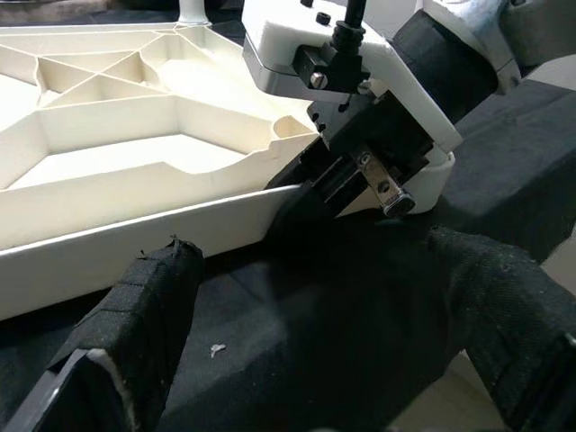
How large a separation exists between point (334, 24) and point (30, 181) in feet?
0.674

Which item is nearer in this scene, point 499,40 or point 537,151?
point 499,40

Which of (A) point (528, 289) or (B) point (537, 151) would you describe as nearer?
(A) point (528, 289)

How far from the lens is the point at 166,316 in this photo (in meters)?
0.076

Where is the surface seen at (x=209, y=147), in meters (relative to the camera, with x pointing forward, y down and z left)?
(0.282, -0.052, 0.063)

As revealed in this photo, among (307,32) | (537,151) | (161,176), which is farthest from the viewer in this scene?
(537,151)

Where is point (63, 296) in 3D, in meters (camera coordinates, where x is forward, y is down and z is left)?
(0.157, 0.035, 0.098)

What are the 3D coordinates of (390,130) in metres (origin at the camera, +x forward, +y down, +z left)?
(0.165, -0.038, -0.044)

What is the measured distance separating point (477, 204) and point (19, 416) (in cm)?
27.3

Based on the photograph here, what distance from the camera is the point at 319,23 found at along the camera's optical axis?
0.130 meters

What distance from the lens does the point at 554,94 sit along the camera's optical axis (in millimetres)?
450

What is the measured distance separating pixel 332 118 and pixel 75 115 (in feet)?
0.605

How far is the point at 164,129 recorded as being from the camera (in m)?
0.285

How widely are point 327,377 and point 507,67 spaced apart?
161 millimetres

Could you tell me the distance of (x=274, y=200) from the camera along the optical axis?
190 millimetres

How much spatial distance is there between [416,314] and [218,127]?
189mm

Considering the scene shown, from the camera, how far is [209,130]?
0.924 feet

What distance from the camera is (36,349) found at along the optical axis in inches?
5.78

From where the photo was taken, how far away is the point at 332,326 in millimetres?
179

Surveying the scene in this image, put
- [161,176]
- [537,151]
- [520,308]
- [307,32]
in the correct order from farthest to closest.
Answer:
[537,151] > [161,176] > [307,32] > [520,308]

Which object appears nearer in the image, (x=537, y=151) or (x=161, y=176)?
(x=161, y=176)

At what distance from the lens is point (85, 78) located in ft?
0.991

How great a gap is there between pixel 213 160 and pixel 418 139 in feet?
0.497
